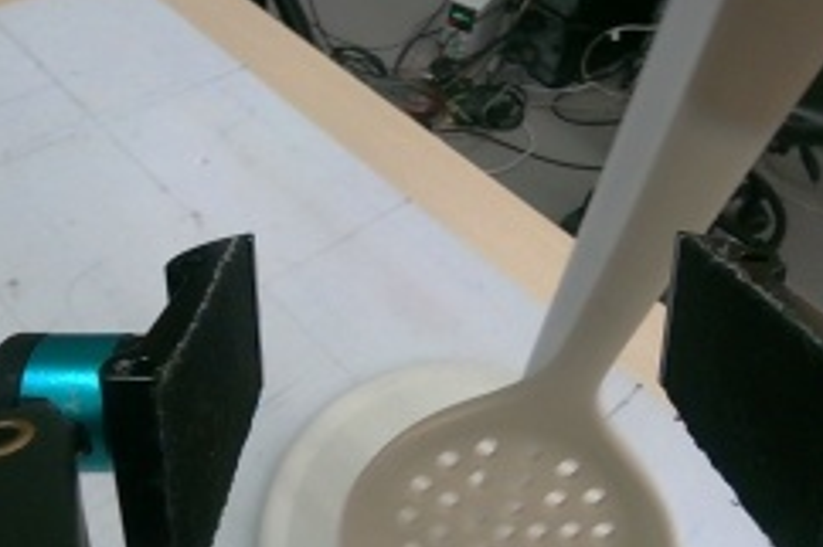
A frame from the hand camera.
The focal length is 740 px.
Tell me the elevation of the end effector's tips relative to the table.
26.9 centimeters
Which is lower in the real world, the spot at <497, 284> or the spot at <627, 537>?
the spot at <497, 284>
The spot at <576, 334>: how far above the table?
20.9 centimeters
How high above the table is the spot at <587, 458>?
15.8 centimeters
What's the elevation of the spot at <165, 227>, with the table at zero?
0.0 centimeters
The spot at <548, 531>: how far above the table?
12.9 centimeters
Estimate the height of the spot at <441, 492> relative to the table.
13.4 centimeters
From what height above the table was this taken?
35.4 centimeters
